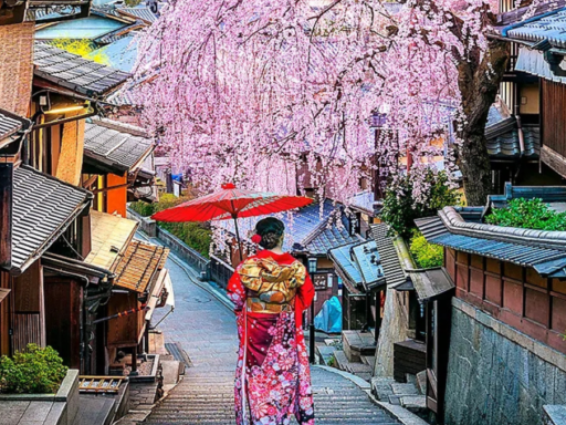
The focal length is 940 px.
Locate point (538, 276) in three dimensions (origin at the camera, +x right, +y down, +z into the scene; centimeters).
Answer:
(230, 57, 849)

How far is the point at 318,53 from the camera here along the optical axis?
14.9 metres

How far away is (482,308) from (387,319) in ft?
31.9

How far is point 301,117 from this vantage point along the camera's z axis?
1511 centimetres

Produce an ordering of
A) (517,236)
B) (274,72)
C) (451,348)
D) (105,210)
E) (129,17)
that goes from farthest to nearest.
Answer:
(129,17), (105,210), (274,72), (451,348), (517,236)

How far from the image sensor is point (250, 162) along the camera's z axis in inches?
625

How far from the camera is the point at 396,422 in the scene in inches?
460

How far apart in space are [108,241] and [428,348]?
883 cm

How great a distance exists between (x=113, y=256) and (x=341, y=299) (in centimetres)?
1254

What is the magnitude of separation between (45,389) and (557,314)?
16.0 ft

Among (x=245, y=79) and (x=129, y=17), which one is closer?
(x=245, y=79)

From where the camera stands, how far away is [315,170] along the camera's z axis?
1698 centimetres

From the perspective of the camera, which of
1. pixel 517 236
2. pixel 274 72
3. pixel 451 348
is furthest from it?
pixel 274 72

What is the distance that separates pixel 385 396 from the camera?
14256mm

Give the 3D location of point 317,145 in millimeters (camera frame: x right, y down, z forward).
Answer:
(574, -1103, 15509)

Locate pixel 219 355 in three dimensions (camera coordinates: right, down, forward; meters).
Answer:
(-1.83, 4.12, 27.20)

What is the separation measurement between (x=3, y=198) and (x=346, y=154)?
702 centimetres

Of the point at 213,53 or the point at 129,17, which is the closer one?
the point at 213,53

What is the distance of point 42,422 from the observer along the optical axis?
8392 mm

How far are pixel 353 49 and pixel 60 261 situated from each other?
230 inches

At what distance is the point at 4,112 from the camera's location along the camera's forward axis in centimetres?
997

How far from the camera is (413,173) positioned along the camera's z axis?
16.1 m

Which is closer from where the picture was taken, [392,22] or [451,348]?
[451,348]
